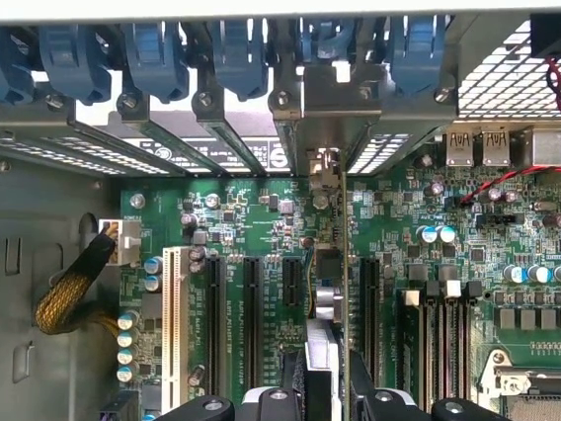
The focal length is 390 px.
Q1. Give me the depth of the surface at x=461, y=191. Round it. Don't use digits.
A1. twenty centimetres

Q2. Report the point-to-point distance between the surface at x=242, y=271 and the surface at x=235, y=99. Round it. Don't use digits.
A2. twelve centimetres

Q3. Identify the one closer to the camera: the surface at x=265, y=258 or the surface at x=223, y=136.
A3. the surface at x=223, y=136

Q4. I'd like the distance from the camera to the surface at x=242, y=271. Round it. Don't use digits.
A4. twenty-one centimetres

